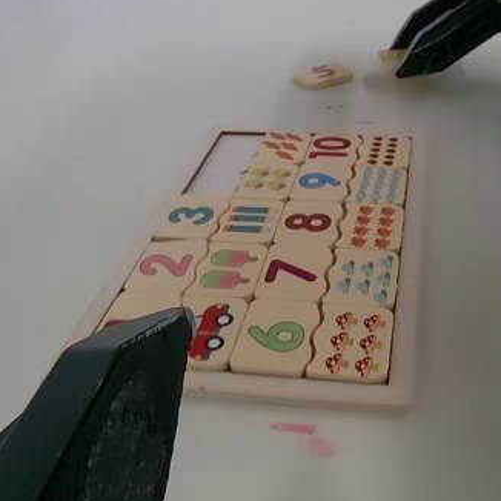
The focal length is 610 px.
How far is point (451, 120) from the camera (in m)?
0.37
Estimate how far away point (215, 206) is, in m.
0.29
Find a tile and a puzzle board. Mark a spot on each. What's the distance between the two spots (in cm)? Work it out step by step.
Tile: pixel (272, 346), depth ≈ 21.9 cm
Puzzle board: pixel (286, 243), depth ≈ 26.8 cm
Difference in the image plane ≈ 3.9 cm
Depth difference = 26.8 − 21.9 = 4.9 cm
Straight-line distance = √(difference in the image plane² + depth difference²) = √(3.9² + 4.9²) = 6.3 cm
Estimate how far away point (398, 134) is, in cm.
35.7
